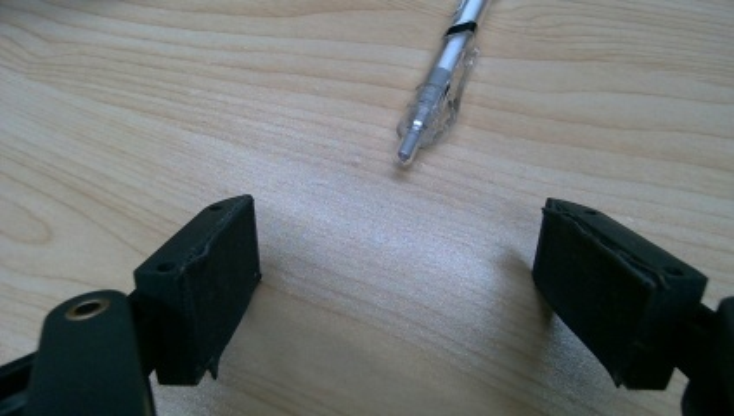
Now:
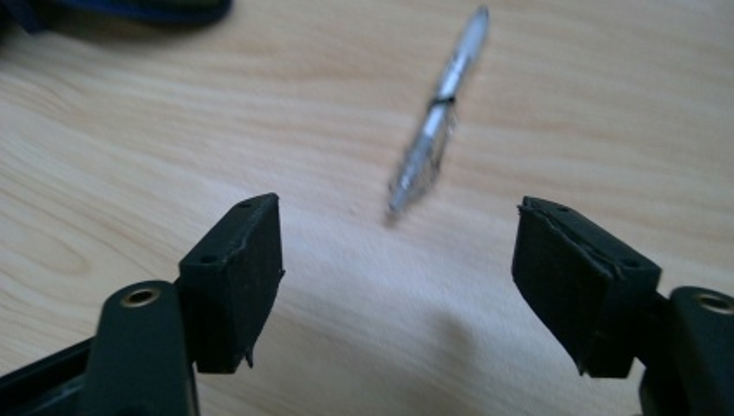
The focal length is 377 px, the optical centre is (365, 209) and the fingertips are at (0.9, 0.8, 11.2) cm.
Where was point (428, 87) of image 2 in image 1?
[443, 17]
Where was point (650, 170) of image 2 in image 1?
[720, 104]
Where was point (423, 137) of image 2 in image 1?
[438, 75]
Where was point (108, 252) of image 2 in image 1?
[74, 217]
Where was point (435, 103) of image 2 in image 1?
[452, 32]
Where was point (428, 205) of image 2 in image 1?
[444, 152]
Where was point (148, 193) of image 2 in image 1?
[119, 150]
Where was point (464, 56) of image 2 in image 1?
out of view
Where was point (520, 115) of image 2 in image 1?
[556, 44]
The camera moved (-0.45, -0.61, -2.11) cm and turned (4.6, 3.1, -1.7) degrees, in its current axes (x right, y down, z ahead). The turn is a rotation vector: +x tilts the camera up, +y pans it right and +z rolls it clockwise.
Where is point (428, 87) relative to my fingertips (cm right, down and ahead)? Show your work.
In image 1: (443, 17)
Lens distortion: small
With the camera's turn undone = (443, 17) rotated by (-4.6, -3.1, 1.7) degrees = (424, 57)
Parallax in y = 57 - 87 = -30 px
Pixels from centre = 57 - 209 = -152 px
Depth = (focal length * move down - pixels from centre * move ahead) / parallax = (377 * (-0.61) - (-152) * (-2.11)) / (-30) = (-229.97 - 320.72) / (-30) = -550.69 / (-30) = 18.4 cm
Right of the camera = (x - centre x) * depth / focal length = (428 - 365) * 18.4 / 377 = 3.1 cm
Down from the camera = (y - centre y) * depth / focal length = (87 - 209) * 18.4 / 377 = -6.0 cm
From the fingertips = (right, down, depth) - fingertips = (3.1, -6.0, 18.4) - (0.9, 0.8, 11.2) = (2.2, -6.8, 7.2) cm
If I closed now, would that point be between the fingertips? no
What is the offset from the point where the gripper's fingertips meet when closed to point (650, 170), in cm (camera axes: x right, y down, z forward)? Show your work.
In image 1: (720, 104)
Lens distortion: small
With the camera's turn undone = (720, 104) rotated by (-4.6, -3.1, 1.7) degrees = (680, 150)
Parallax in x = 680 - 650 = 30 px
Pixels from centre = 680 - 365 = 315 px
Depth = (focal length * move right - pixels from centre * move ahead) / parallax = (377 * (-0.45) - 315 * (-2.11)) / 30 = (-169.65 - (-664.65)) / 30 = 495 / 30 = 16.5 cm
Right of the camera = (x - centre x) * depth / focal length = (650 - 365) * 16.5 / 377 = 12.5 cm
Down from the camera = (y - centre y) * depth / focal length = (170 - 209) * 16.5 / 377 = -1.7 cm
From the fingertips = (right, down, depth) - fingertips = (12.5, -1.7, 16.5) - (0.9, 0.8, 11.2) = (11.6, -2.5, 5.3) cm
If I closed now, would that point be between the fingertips? no
